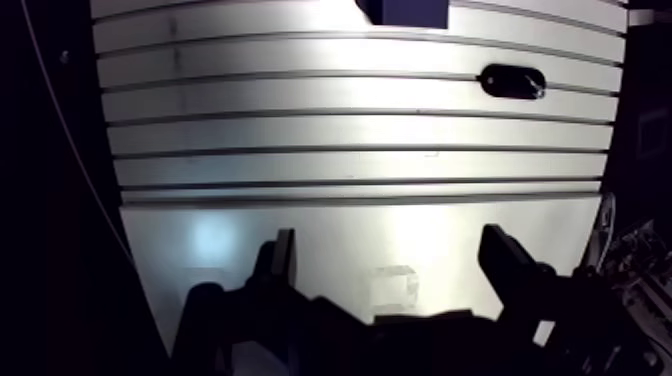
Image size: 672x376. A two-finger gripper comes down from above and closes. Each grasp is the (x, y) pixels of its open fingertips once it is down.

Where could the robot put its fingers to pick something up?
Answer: [[513, 110], [518, 54]]

